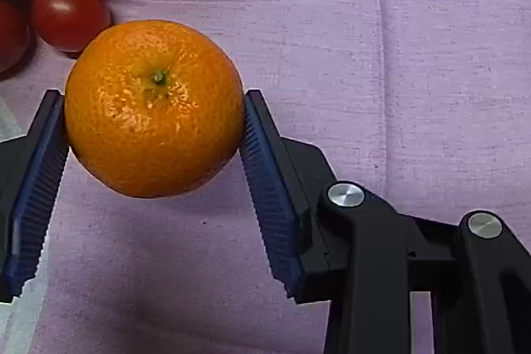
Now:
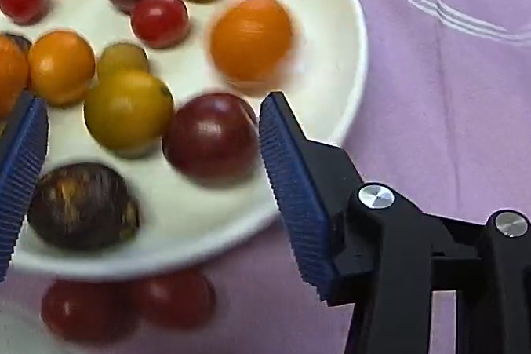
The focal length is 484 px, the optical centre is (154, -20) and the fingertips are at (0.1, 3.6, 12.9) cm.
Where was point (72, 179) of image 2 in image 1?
out of view
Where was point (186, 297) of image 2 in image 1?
[90, 21]
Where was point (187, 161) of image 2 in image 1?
out of view
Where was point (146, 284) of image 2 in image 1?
out of view
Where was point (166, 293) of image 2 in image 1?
[69, 8]
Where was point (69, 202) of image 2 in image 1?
out of view
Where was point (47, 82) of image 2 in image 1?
out of view
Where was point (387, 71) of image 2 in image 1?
out of view
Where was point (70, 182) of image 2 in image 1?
out of view
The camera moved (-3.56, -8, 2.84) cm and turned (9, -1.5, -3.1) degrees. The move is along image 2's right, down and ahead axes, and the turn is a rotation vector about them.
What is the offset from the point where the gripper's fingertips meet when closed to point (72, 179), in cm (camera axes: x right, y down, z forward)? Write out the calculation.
Same point in image 1: out of view, so can't triangulate
Depth ≈ 17.9 cm
Right of the camera ≈ -3.3 cm
Down from the camera ≈ 7.9 cm
Offset = (right, down, depth) - fingertips = (-3.3, 7.9, 17.9) - (0.1, 3.6, 12.9) = (-3.4, 4.3, 5.0) cm
If I closed now, would that point be between the fingertips? no
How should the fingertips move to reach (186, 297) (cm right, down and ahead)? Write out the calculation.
Same point in image 1: (90, 21)
Lens distortion: too large to triangulate
Depth ≈ 14.8 cm
Right of the camera ≈ 1.1 cm
Down from the camera ≈ 11.5 cm
Offset = (right, down, depth) - fingertips = (1.1, 11.5, 14.8) - (0.1, 3.6, 12.9) = (1.0, 7.9, 1.9) cm
If I closed now, would that point be between the fingertips? no
